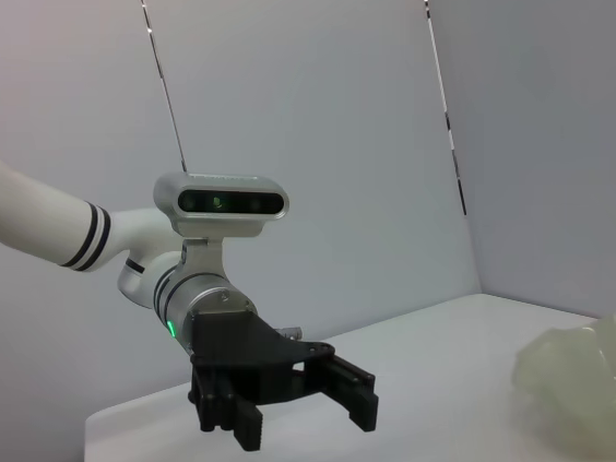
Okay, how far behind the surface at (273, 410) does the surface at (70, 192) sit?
About 13.7 cm
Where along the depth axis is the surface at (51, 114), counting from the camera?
About 84.7 cm
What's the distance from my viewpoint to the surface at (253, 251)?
About 93.3 cm
